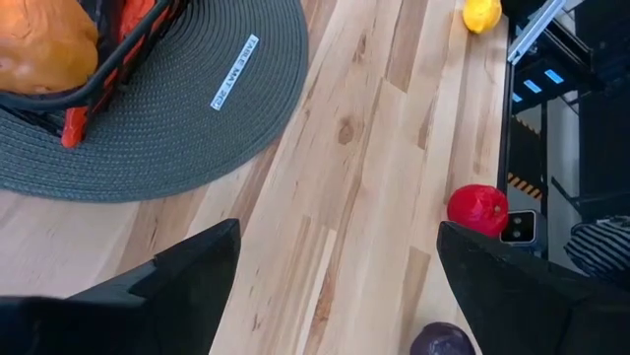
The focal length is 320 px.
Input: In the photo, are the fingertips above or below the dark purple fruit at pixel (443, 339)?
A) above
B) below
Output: A
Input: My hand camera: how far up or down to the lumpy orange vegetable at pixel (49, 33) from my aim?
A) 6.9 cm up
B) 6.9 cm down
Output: A
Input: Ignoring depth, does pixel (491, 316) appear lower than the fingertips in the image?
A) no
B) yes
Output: B
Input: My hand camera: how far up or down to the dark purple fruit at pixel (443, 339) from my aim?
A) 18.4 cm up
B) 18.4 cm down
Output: B
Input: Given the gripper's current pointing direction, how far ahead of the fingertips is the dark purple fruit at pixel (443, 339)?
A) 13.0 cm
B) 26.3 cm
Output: A
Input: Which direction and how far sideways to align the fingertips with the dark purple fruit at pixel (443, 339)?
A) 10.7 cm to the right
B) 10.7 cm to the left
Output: A
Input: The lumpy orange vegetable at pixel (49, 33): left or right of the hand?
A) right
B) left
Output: B
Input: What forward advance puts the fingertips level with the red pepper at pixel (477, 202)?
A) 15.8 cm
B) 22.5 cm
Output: B
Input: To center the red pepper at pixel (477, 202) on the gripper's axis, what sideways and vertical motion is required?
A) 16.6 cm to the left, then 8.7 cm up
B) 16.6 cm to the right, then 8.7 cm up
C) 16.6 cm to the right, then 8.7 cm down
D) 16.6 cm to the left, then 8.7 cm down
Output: C
